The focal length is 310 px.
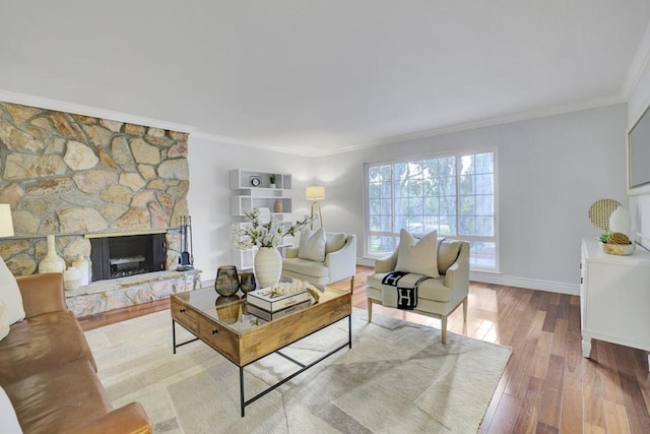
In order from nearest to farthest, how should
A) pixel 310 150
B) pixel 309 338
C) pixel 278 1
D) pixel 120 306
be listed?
pixel 278 1 < pixel 309 338 < pixel 120 306 < pixel 310 150

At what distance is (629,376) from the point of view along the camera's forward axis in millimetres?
2064

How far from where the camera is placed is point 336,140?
5.42 metres

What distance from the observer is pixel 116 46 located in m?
2.20

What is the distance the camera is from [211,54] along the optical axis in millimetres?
2355

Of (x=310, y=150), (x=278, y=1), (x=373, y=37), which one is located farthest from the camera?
(x=310, y=150)

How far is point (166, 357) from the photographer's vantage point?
2387 mm

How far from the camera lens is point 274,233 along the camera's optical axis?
99.8 inches

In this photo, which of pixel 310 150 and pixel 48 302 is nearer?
pixel 48 302

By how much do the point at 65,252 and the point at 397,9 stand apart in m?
4.18

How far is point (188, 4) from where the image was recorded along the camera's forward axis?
178cm

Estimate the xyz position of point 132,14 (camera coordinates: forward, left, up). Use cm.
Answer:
(186, 116, 122)

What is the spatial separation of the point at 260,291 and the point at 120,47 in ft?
6.65

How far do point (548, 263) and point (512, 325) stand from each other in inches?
62.6

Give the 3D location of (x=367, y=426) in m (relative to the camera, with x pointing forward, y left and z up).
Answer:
(1.64, -0.22, -1.11)

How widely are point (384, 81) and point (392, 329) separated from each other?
2312mm

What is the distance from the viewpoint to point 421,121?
4.30m

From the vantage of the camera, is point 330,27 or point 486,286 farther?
point 486,286

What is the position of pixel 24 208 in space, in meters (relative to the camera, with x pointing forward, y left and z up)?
(3.30, 3.22, 0.09)

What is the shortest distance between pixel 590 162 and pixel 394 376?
3558 mm

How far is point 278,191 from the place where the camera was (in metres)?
5.81

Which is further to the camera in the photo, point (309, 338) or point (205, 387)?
point (309, 338)

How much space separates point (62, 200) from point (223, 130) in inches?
85.4
